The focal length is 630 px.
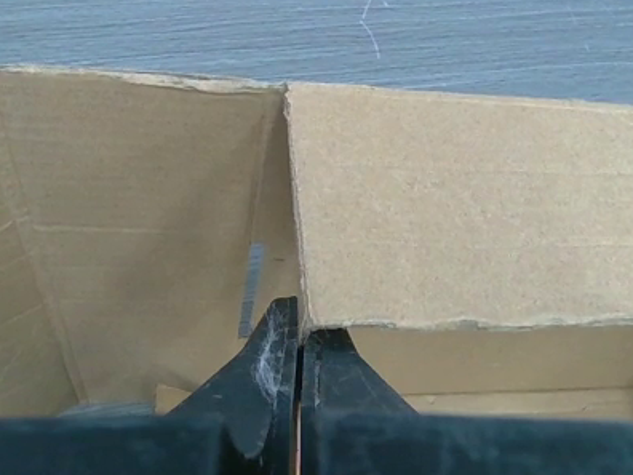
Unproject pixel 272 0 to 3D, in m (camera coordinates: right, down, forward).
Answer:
(-0.027, -0.142, 0.376)

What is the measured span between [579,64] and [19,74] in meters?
0.362

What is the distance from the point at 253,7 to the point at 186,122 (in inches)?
9.88

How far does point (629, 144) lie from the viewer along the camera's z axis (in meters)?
0.145

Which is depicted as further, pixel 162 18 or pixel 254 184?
pixel 162 18

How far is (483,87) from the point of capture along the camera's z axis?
378 mm

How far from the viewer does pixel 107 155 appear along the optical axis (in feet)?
0.497

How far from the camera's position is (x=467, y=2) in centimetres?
40.6

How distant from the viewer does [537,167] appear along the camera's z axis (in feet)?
0.445

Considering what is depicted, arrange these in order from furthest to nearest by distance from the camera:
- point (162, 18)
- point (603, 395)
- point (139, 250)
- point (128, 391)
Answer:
point (162, 18), point (603, 395), point (128, 391), point (139, 250)

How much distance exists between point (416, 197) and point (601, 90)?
0.325 m

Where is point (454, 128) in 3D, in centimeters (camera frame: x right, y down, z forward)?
(3.1, -2.4, 13.9)

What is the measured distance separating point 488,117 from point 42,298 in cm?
14.4

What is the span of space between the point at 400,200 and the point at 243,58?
0.255 metres

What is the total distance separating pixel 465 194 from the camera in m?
0.128

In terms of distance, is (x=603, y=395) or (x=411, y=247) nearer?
(x=411, y=247)

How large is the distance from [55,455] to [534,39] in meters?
0.424

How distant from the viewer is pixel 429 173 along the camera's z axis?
0.130 meters

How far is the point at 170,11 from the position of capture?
0.359 m

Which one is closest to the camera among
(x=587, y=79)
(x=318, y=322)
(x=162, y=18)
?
(x=318, y=322)

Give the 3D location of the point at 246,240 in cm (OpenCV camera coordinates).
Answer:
(-2.0, 0.1, 18.2)

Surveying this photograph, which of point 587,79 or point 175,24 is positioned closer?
point 175,24

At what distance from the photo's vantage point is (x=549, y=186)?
0.435 feet
